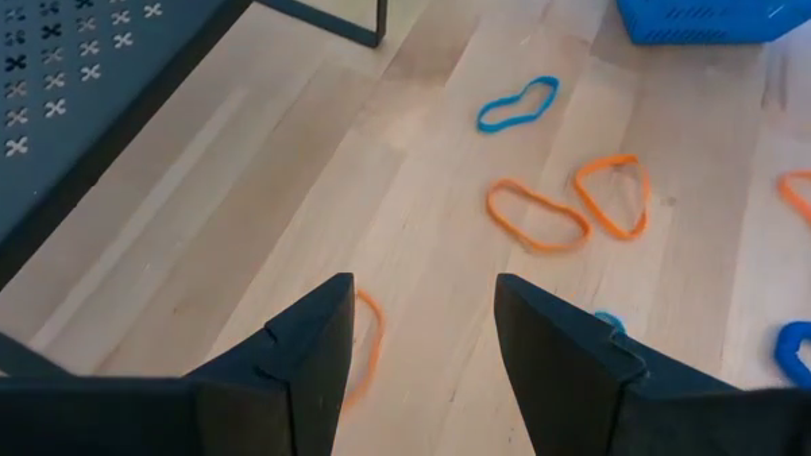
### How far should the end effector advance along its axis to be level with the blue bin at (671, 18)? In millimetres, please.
about 276mm

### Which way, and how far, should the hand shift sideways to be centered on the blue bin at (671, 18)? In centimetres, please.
21.4cm right

